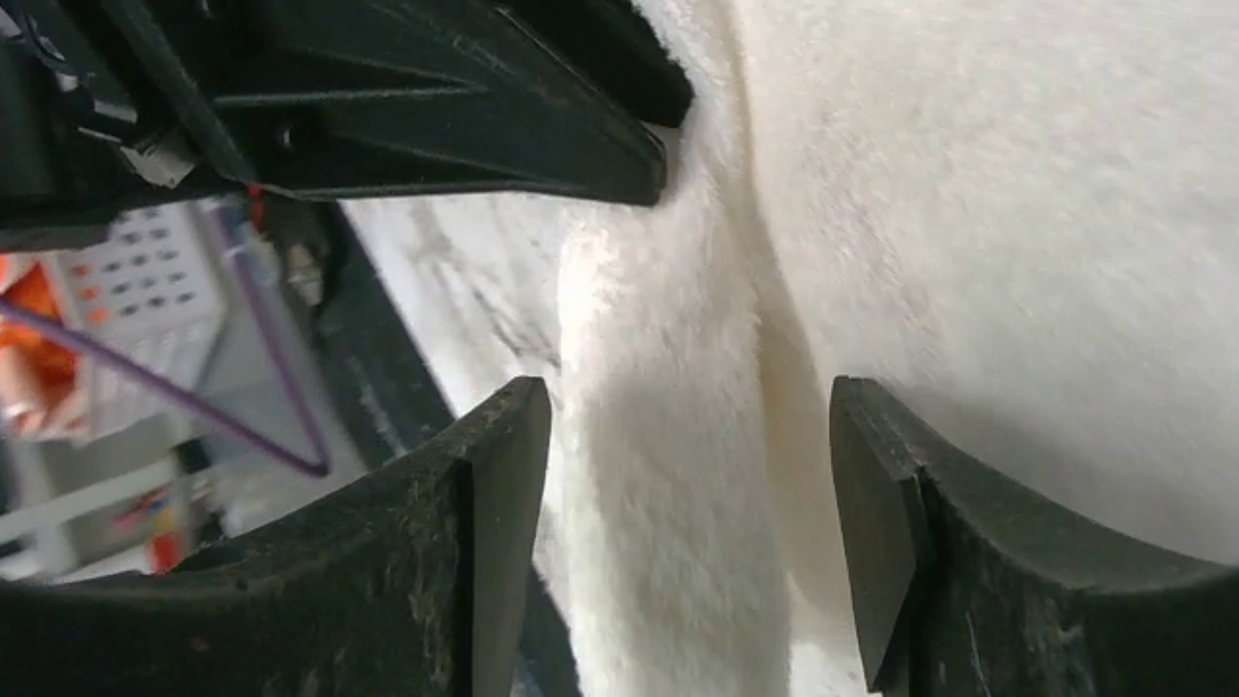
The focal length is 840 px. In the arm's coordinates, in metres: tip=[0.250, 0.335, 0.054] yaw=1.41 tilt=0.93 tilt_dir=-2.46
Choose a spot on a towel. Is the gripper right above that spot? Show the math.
Towel: pixel (1105, 167)
Going straight down, the gripper lands at: (779, 355)
Gap right in the image ≈ 0.058 m
Gap up in the image ≈ 0.045 m
Image right, in the arm's axes = (cos(yaw), sin(yaw)) = (cos(1.41), sin(1.41)) = (0.160, 0.987)
Image up, in the arm's axes = (-sin(yaw), cos(yaw)) = (-0.987, 0.160)
Move = gap right × image right + gap up × image up = 0.058 × (0.160, 0.987) + 0.045 × (-0.987, 0.160) = (-0.035, 0.064) m
Goal = tip + move = (0.250, 0.335) + (-0.035, 0.064) = (0.215, 0.399) m
Length of the move = √((-0.035)² + 0.064²) = 0.073 m
Lined up (within 0.02 m)? 0.073 ≥ 0.02, so no
